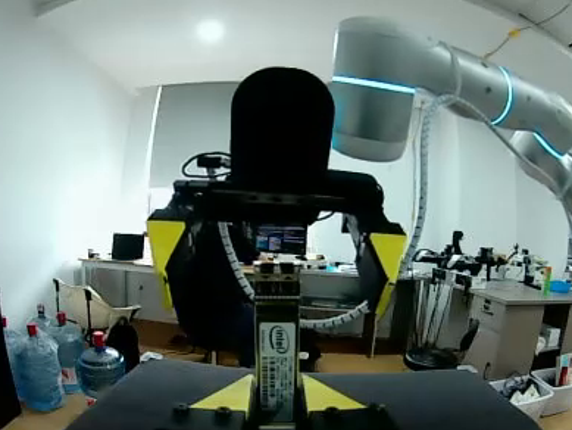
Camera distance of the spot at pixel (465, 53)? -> 1.0 ft
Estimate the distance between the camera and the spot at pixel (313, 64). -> 8.5 ft
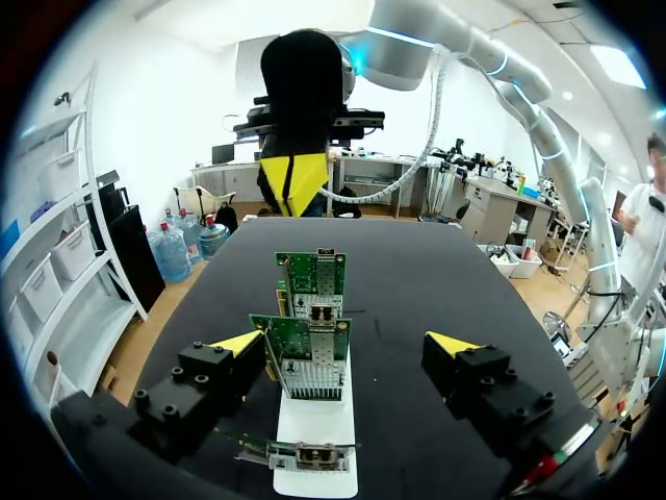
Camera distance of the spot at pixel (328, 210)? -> 7.4 ft
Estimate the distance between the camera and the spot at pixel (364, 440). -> 0.6 ft
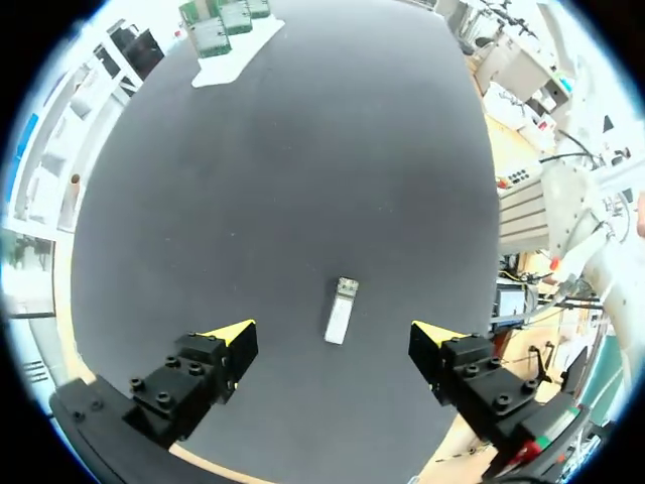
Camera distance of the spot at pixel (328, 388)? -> 0.6 ft
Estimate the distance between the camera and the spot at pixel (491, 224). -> 0.7 ft
